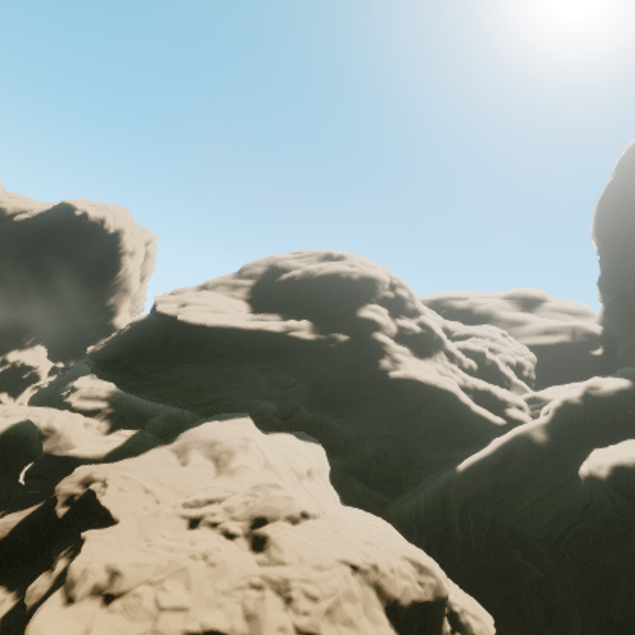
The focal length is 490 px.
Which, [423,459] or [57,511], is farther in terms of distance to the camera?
[423,459]

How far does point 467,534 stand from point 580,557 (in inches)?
310

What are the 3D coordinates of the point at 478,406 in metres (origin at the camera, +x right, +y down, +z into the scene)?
(13.45, 7.33, 43.57)

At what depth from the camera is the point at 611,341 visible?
6471 cm

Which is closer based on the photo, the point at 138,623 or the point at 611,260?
the point at 138,623

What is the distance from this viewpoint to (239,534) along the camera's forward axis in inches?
729

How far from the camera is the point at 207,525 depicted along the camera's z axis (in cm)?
1885

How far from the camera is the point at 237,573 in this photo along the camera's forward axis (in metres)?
16.8

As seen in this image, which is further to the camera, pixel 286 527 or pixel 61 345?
pixel 61 345

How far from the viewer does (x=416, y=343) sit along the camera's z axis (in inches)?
1791

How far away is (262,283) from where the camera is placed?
42.3 meters

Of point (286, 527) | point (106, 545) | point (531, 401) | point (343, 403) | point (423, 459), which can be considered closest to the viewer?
point (106, 545)

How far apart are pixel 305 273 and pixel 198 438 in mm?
19818

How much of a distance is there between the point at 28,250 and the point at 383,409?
45.0 m

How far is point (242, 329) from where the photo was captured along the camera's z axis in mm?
33779

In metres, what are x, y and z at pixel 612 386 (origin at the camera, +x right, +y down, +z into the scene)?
(20.15, 4.55, 35.81)

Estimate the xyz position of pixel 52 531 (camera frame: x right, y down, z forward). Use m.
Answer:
(-10.37, 8.27, 19.24)

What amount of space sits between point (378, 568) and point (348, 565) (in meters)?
1.55

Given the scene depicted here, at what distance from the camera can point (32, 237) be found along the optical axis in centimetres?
5630

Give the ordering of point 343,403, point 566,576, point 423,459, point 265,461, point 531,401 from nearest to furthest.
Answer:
point 265,461 < point 566,576 < point 343,403 < point 423,459 < point 531,401

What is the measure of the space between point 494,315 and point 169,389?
56455 millimetres

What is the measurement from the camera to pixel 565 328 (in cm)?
6813

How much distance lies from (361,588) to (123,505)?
923cm
